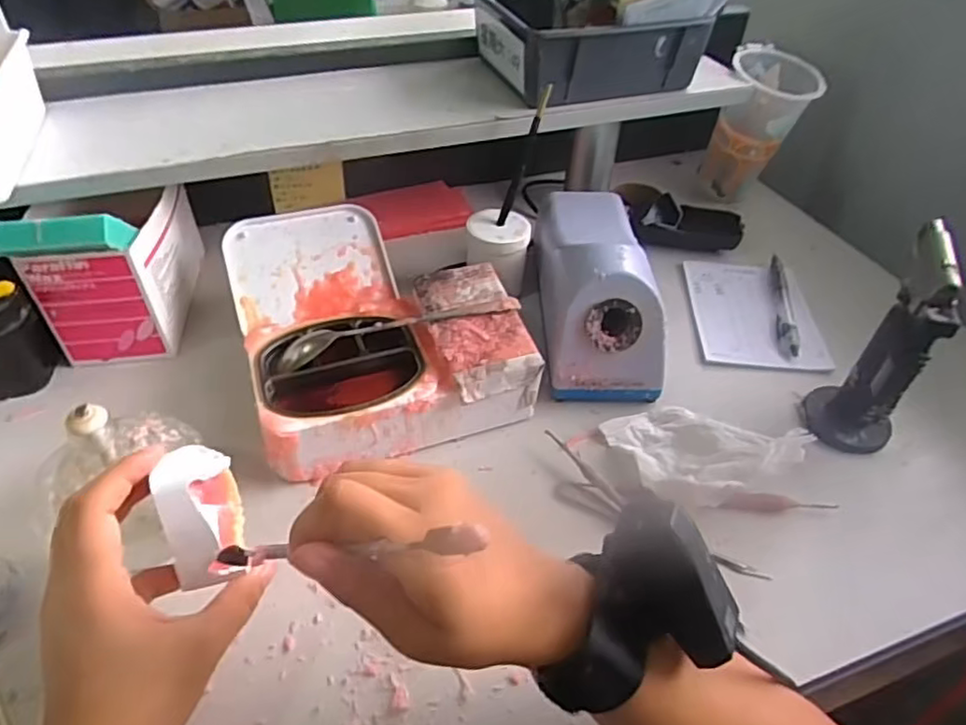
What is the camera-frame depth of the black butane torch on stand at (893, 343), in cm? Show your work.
Opposite edges: (954, 243), (819, 440)
True size parallel to the image plane ≈ 16.3 cm
Apparent size = √((954 - 819)² + (440 - 243)²) = 239 px
Focal length ≈ 640 px
Distance = focal length × true size / apparent size = 640 × 16.3 / 239 = 43.6 cm
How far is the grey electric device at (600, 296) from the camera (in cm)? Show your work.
Opposite edges: (593, 191), (608, 401)
True size parallel to the image plane ≈ 17.8 cm
Apparent size = √((608 - 593)² + (401 - 191)²) = 211 px
Distance = focal length × true size / apparent size = 640 × 17.8 / 211 = 54.0 cm
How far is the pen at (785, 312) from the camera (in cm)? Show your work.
Opposite edges: (774, 254), (792, 358)
True size parallel to the image plane ≈ 9.7 cm
Apparent size = √((792 - 774)² + (358 - 254)²) = 106 px
Distance = focal length × true size / apparent size = 640 × 9.7 / 106 = 58.6 cm
